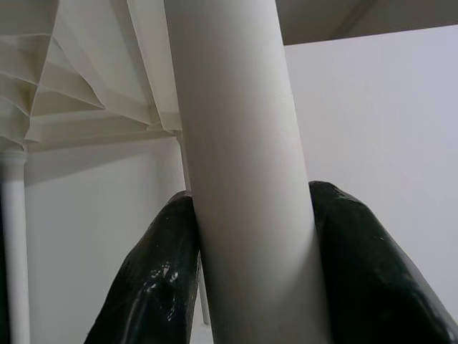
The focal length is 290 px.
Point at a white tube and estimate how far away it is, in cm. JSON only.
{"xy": [247, 166], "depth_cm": 6.9}
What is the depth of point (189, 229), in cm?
7.3
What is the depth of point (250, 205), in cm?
6.8
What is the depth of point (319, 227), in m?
0.072
